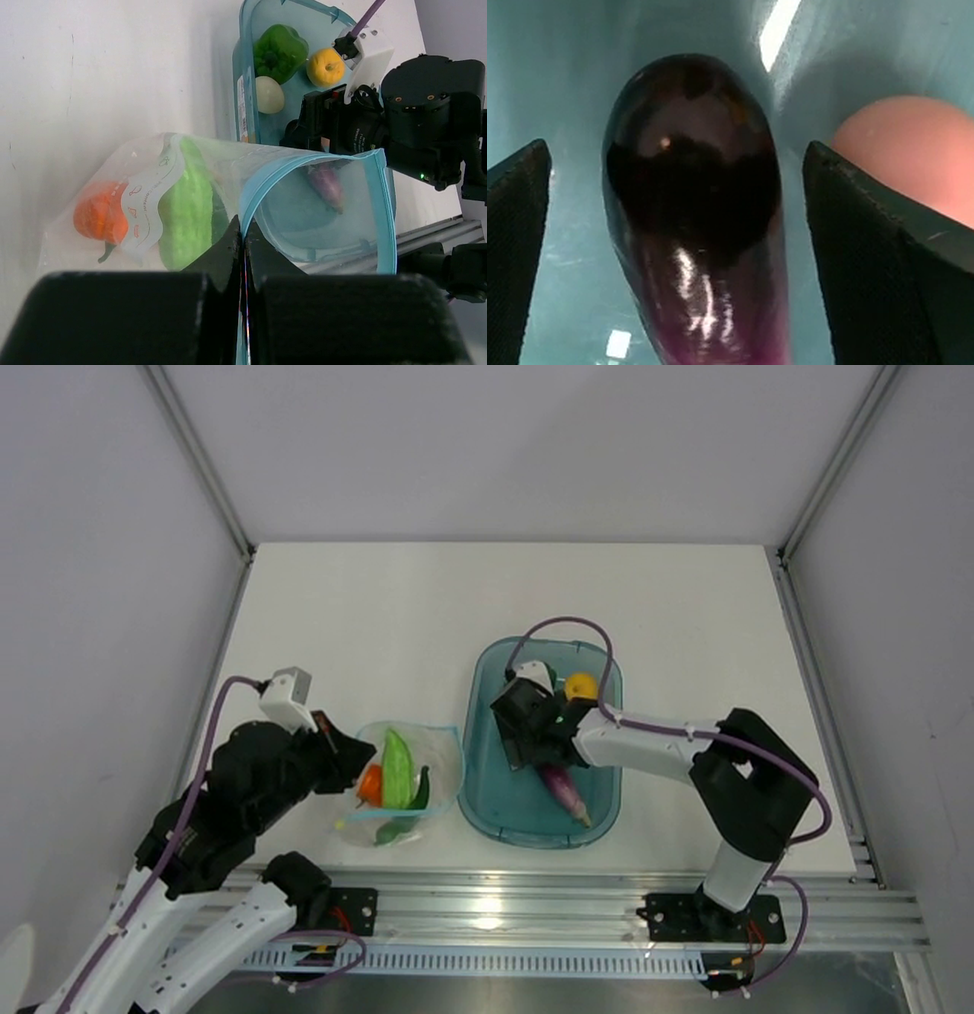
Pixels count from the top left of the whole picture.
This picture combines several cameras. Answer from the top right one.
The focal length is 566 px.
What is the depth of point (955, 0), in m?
0.168
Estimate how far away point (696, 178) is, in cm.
12.9
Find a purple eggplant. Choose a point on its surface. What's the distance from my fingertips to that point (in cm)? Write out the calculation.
Where the fingertips would meet: pixel (672, 184), depth ~ 14.9 cm
Purple eggplant: pixel (699, 217), depth ~ 13.0 cm
Forward = object depth - fingertip depth = 13.0 - 14.9 = -1.9 cm
Right of the fingertips ~ 0.6 cm
Down from the fingertips ~ 0.5 cm
Straight-line distance = sqrt(forward**2 + right**2 + down**2) = sqrt((-1.9)**2 + 0.6**2 + 0.5**2) = 2.1 cm
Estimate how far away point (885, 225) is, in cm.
9.8
